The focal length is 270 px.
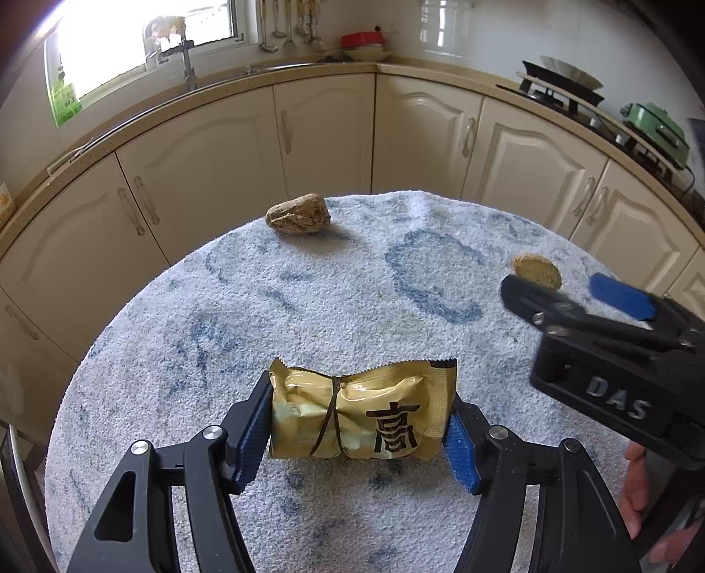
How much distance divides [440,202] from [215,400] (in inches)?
8.92

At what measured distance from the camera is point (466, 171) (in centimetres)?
77.8

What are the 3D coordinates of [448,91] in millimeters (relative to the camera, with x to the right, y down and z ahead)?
(298, -675, 612)

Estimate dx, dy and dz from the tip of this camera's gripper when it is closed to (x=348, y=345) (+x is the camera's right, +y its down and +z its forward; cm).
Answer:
(-0.2, -1.5, 1.0)

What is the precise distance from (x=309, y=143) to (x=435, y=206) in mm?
727

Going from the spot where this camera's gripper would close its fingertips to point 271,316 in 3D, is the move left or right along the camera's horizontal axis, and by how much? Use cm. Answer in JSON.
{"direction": "left", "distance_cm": 4.6}

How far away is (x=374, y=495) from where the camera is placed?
0.10 metres

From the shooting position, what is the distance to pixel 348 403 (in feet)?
0.31

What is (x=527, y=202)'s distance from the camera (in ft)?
2.25

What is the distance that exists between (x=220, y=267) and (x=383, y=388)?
14.2cm

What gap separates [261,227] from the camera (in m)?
0.20

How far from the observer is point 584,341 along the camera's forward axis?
0.07 m

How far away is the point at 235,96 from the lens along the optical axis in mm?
481

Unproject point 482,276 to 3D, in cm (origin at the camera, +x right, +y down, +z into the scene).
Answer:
(8.8, -2.2, 17.0)

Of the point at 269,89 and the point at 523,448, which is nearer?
the point at 523,448

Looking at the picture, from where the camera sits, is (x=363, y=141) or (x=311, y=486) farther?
(x=363, y=141)

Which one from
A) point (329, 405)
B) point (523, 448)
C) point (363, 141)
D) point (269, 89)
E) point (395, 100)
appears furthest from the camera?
point (363, 141)

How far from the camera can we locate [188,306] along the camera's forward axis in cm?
15.4

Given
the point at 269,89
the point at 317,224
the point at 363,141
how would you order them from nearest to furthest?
the point at 317,224
the point at 269,89
the point at 363,141

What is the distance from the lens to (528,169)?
2.016 ft

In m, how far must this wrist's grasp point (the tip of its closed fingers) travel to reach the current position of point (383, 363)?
0.02

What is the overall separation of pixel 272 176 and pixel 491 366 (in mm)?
807

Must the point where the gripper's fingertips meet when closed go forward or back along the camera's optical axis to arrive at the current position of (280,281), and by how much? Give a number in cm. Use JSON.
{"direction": "forward", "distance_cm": 3.7}

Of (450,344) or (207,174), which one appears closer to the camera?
(450,344)

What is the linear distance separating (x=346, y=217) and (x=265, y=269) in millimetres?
77

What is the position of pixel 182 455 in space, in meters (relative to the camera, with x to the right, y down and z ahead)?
(-0.053, 0.046, 0.064)

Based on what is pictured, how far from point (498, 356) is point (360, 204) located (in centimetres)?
15.9
